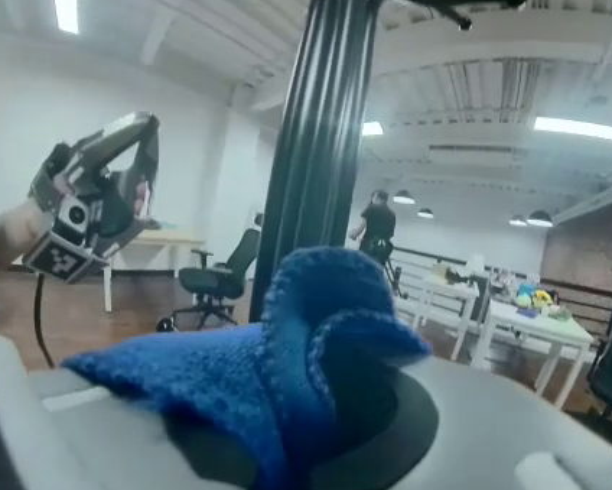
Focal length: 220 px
camera range to the spot at (400, 29) = 4.2 feet.
measured distance the spot at (488, 123) to the spot at (256, 148) = 11.9 feet.
depth gap the spot at (199, 177) vs the spot at (215, 272) = 2.9 feet.
distance from camera to the spot at (156, 323) = 6.1 feet.
the spot at (256, 148) depth (from camera) = 11.0 feet.
the spot at (488, 123) range from camera = 7.4 feet.
measured depth of the spot at (158, 258) = 9.3 feet.
